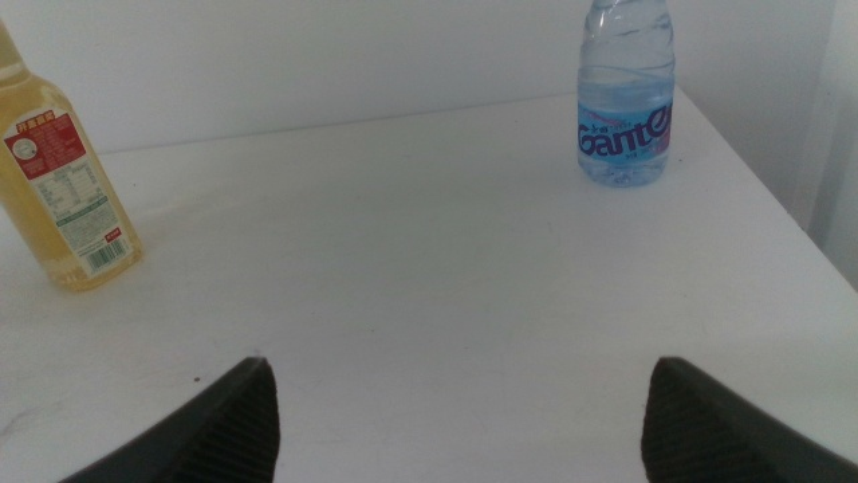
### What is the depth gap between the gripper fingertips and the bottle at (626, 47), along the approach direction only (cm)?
32.3 centimetres.

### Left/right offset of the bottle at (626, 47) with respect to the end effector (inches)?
Right by 4.9 inches.

